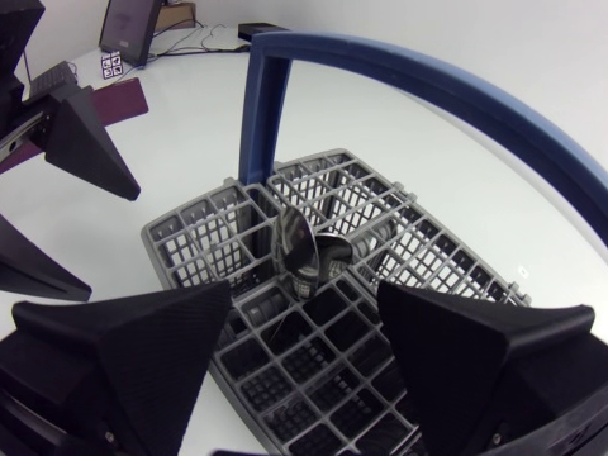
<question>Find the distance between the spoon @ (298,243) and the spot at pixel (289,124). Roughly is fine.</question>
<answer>approximately 0.38 metres</answer>
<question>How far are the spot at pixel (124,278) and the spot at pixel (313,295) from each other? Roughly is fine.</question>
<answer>approximately 0.21 metres</answer>
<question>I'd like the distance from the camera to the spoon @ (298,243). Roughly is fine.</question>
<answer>approximately 0.11 metres</answer>
